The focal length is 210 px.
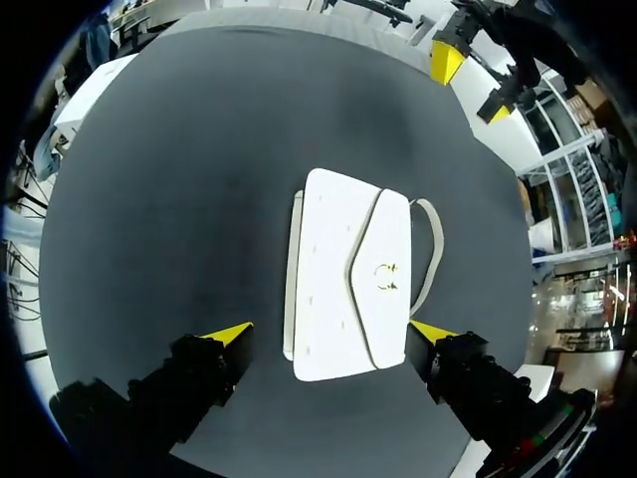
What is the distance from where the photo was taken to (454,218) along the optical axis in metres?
0.332

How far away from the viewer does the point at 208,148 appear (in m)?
0.218

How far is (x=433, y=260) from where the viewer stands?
0.296m

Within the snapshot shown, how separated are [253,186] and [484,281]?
0.441 metres

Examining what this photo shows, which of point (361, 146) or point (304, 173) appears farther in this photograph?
point (361, 146)

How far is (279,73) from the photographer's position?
272 mm

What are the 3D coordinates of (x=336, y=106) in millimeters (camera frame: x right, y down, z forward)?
(10, -234, 292)

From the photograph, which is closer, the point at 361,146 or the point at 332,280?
the point at 332,280

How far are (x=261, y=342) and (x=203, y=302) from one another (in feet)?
0.250

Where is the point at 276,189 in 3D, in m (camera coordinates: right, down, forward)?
(-0.065, -0.069, 0.238)

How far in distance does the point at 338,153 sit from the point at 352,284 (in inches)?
7.36

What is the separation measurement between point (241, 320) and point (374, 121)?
35.7 cm

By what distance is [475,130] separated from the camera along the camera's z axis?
0.435 meters

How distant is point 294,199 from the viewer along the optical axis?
0.243 m

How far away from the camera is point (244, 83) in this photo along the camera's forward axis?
248mm

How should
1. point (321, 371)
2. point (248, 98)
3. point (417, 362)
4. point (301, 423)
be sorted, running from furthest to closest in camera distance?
point (248, 98) > point (301, 423) > point (321, 371) > point (417, 362)

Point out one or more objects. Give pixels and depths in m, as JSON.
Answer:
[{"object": "clasp", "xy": [382, 276], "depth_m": 0.198}]

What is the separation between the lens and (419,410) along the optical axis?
25.2 centimetres
